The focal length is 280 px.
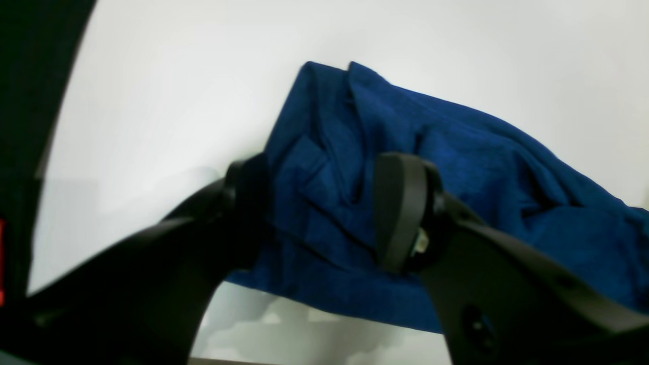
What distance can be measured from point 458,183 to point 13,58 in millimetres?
263

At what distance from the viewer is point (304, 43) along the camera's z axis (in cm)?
17.1

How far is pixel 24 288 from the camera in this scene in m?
0.141

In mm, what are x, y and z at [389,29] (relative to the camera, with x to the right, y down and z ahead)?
(40, -106, 187)

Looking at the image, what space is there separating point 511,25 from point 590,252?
205 mm

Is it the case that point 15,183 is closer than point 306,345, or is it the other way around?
point 15,183

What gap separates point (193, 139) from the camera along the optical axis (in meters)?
0.159

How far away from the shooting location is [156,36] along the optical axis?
0.148 meters

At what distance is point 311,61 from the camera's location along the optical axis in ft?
0.544

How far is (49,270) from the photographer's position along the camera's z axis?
0.145 meters

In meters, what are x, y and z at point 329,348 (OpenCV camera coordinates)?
(0.000, 0.117, 0.197)

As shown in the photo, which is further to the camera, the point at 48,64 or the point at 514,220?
the point at 514,220

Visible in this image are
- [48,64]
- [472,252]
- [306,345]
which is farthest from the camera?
[306,345]

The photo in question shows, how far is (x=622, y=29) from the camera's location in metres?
0.256

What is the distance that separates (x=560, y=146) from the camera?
0.243 meters

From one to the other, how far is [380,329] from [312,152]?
14.4 cm

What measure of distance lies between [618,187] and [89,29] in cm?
44.1

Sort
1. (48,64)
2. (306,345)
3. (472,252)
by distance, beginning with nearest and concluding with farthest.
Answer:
(472,252), (48,64), (306,345)

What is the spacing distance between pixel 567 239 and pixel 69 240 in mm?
348

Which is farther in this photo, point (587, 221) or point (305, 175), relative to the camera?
point (587, 221)

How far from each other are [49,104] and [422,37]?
0.224 m

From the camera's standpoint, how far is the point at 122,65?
0.145m

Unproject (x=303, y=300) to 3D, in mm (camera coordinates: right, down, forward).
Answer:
(-17, 76, 181)
